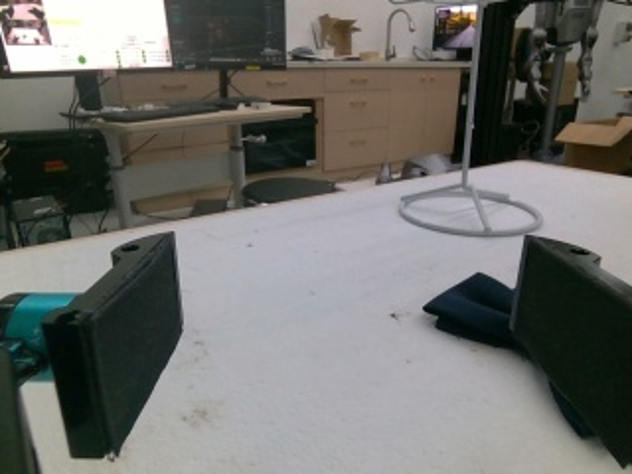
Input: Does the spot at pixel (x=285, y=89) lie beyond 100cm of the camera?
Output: Yes
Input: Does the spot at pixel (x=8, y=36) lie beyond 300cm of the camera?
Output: No
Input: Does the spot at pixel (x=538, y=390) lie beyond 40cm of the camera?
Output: No
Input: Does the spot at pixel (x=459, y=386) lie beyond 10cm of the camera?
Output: Yes
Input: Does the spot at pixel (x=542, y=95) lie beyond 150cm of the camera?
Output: Yes
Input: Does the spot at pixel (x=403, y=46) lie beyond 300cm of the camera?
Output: Yes
